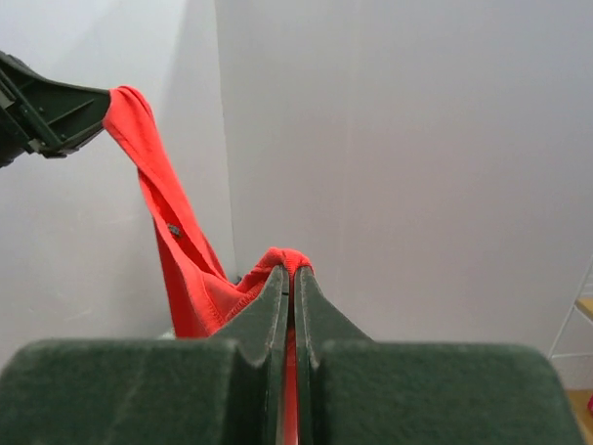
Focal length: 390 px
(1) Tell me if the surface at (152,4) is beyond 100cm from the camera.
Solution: no
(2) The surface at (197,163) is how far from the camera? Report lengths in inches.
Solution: It's about 39.4in away.
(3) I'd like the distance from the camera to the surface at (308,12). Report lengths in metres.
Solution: 0.779m from the camera.
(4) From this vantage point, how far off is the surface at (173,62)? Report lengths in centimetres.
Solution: 86.5cm, roughly.
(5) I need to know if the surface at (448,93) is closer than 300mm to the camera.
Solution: no
